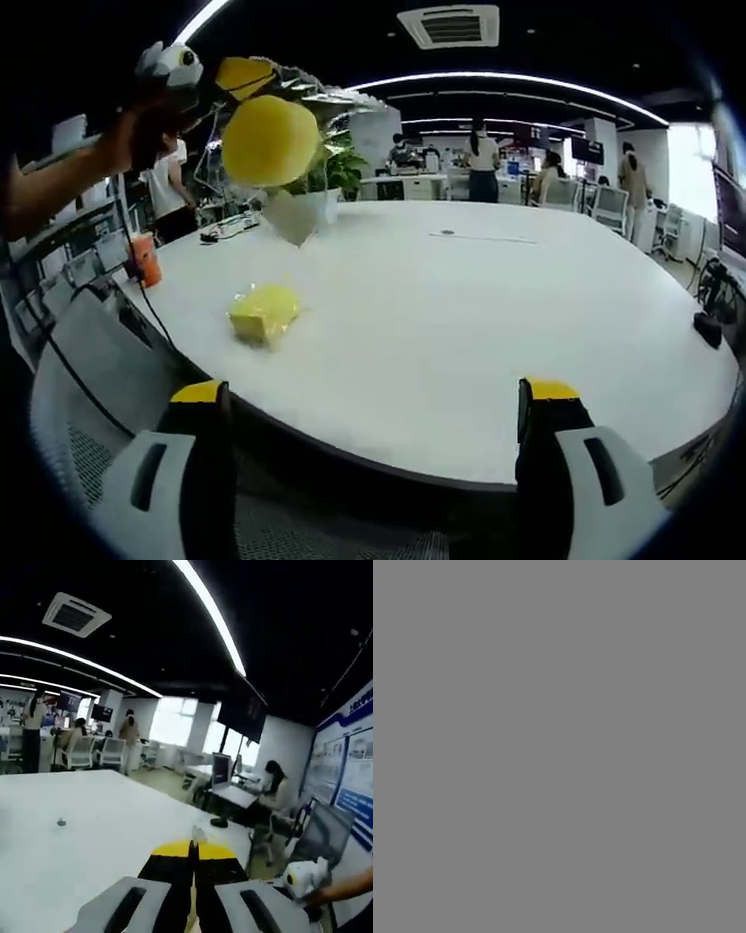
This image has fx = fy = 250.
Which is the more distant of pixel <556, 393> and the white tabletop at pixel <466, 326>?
the white tabletop at pixel <466, 326>
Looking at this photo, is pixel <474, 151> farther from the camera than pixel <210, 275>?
yes
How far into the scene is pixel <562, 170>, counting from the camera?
about 1811 mm
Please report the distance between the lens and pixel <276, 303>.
about 302 mm
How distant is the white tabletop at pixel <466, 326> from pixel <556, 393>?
about 218 mm
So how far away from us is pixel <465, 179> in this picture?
about 2879 mm
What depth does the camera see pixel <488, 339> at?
about 260 mm
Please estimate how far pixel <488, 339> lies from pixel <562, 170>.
about 2635 mm
